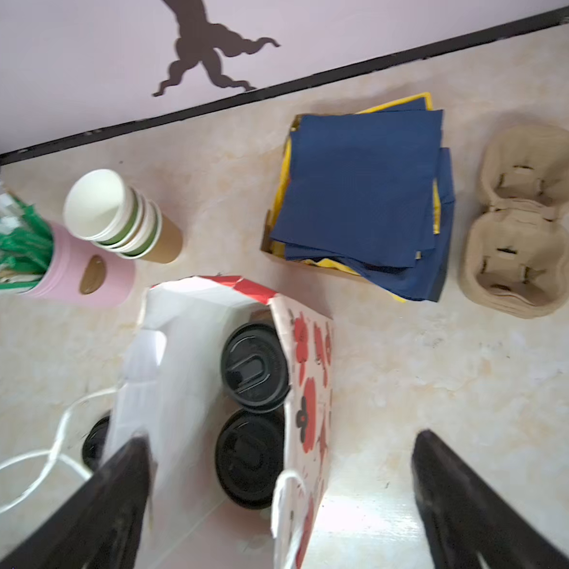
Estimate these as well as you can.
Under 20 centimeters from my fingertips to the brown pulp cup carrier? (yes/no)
no
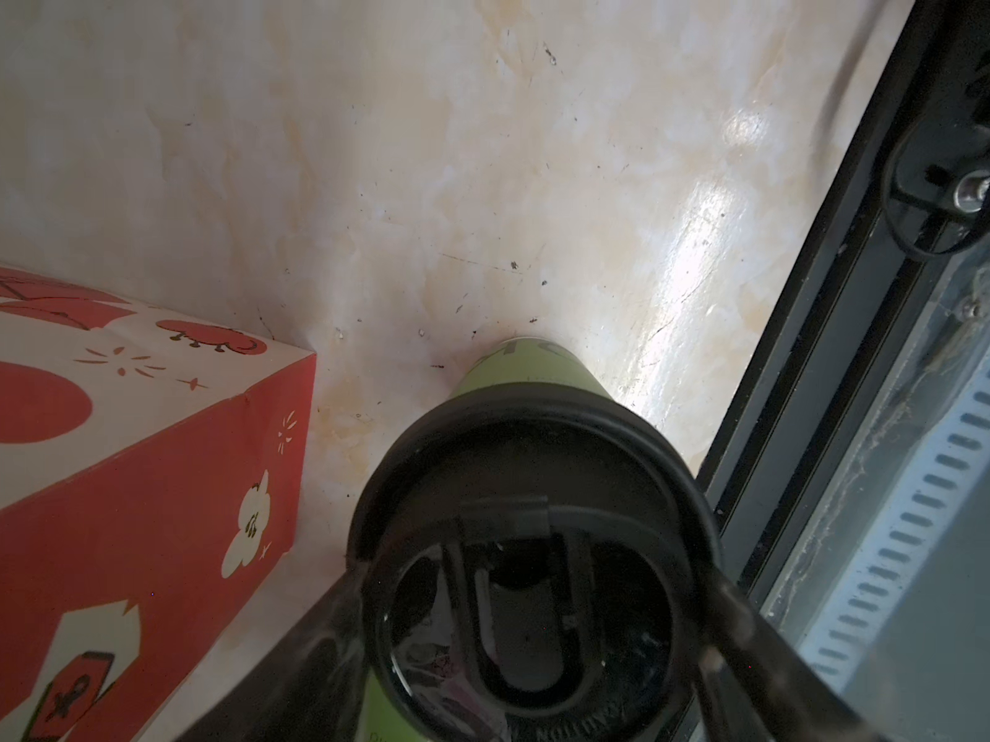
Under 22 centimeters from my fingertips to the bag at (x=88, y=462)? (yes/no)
yes
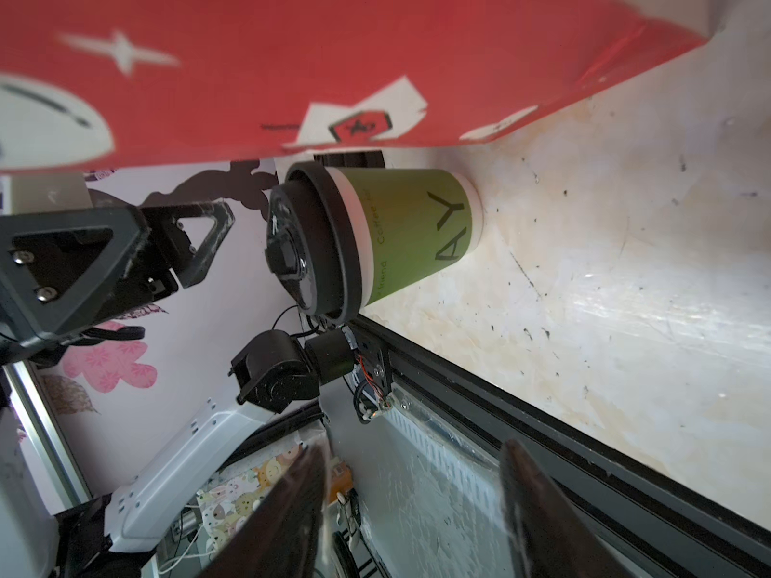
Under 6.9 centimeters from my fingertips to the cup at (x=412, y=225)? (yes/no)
no
